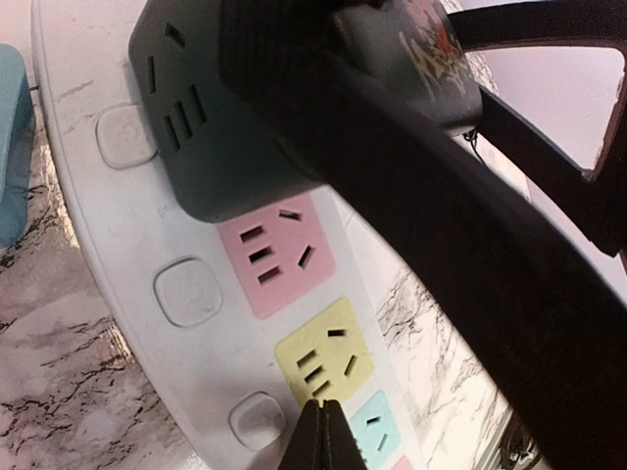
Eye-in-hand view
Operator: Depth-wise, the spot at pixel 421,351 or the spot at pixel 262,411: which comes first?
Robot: the spot at pixel 262,411
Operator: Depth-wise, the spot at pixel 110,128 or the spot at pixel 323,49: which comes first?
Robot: the spot at pixel 323,49
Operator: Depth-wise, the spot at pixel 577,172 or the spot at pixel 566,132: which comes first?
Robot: the spot at pixel 577,172
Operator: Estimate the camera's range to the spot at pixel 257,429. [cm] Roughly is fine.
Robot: 8 centimeters
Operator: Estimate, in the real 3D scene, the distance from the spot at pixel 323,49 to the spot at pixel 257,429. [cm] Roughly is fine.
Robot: 9 centimeters
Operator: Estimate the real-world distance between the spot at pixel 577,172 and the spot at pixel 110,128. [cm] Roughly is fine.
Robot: 12 centimeters
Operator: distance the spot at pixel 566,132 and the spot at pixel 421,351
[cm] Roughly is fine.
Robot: 40 centimeters
